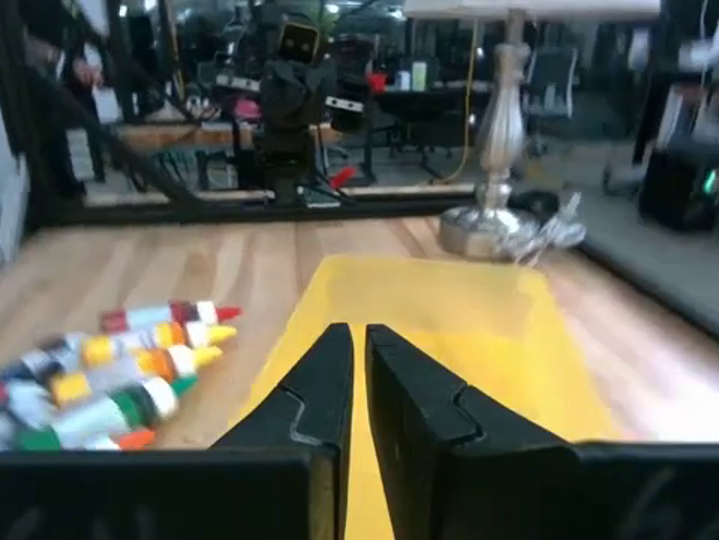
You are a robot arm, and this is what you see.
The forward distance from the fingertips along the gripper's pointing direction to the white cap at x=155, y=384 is 18.6 centimetres.
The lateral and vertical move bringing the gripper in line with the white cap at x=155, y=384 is 12.4 centimetres to the left and 13.7 centimetres down.
